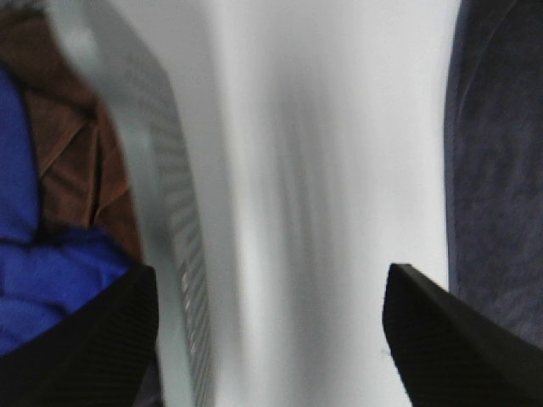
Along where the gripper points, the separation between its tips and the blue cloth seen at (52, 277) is 10.0 cm.
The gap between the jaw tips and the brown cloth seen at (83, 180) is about 17.8 cm.
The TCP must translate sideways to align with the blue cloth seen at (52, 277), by 11.9 cm left.
